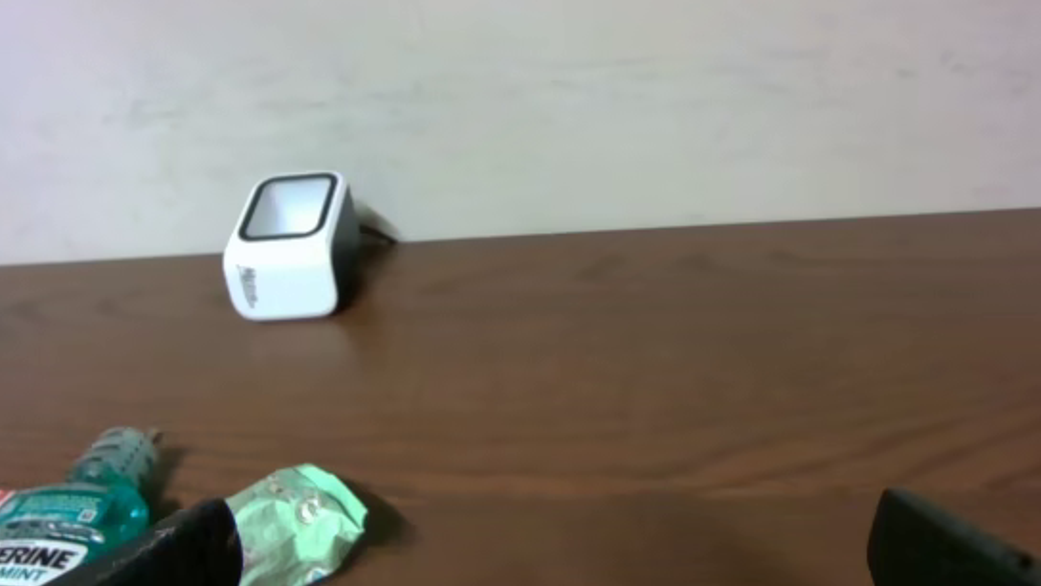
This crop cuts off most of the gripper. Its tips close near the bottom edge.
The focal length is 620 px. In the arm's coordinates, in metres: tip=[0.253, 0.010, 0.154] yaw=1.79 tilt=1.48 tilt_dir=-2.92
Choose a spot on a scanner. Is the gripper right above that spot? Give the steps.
Scanner: pixel (289, 246)
Spot straight below the gripper: below the image
Error right in the image ≈ -0.201 m
Error up in the image ≈ 0.366 m
Image right, in the arm's axes = (cos(yaw), sin(yaw)) = (cos(1.79), sin(1.79)) = (-0.217, 0.976)
Image up, in the arm's axes = (-sin(yaw), cos(yaw)) = (-0.976, -0.217)
Move = error right × image right + error up × image up = -0.201 × (-0.217, 0.976) + 0.366 × (-0.976, -0.217) = (-0.314, -0.276) m
Target = tip + move = (0.253, 0.010) + (-0.314, -0.276) = (-0.061, -0.266) m
Distance to move = √((-0.314)² + (-0.276)²) = 0.418 m
Lined up (within 0.02 m)? 0.418 ≥ 0.02, so no
